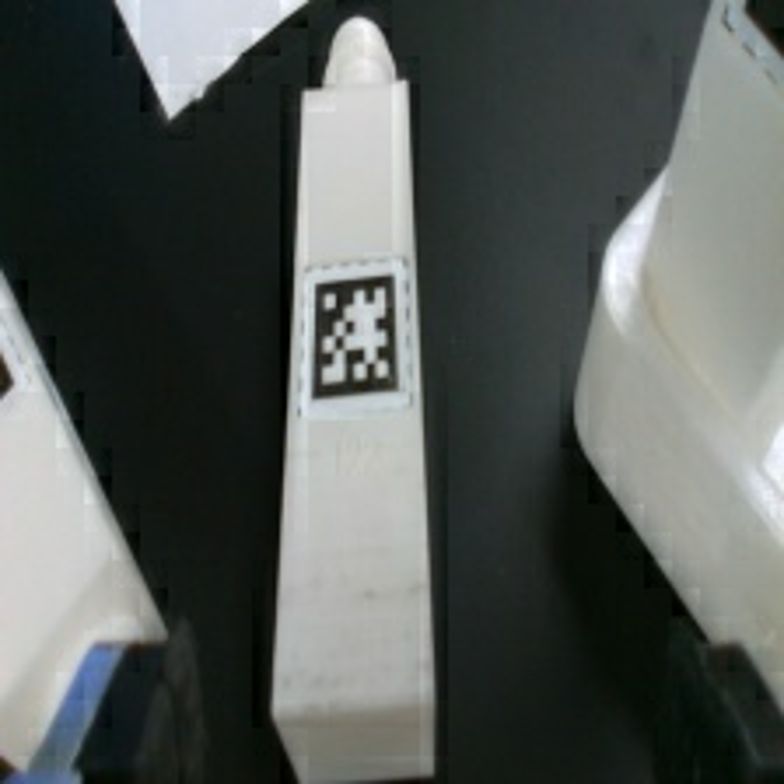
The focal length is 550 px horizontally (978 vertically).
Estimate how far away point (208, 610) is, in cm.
14.1
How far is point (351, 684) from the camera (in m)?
0.100
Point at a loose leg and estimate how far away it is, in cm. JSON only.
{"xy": [355, 421], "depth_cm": 12.0}
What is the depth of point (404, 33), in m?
0.213
